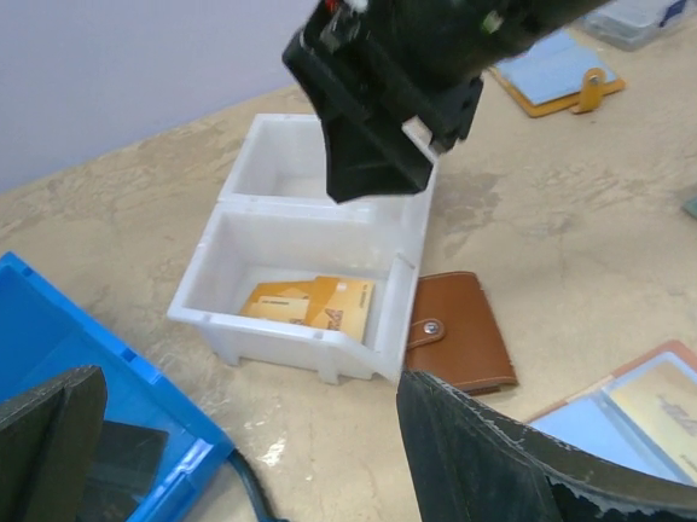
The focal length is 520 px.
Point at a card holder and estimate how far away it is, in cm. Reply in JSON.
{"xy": [456, 349], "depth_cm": 41.1}
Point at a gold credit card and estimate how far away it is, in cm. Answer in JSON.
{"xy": [693, 428], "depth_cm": 35.2}
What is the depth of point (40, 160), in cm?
67.4
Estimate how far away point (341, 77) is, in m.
0.241
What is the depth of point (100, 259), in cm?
57.5
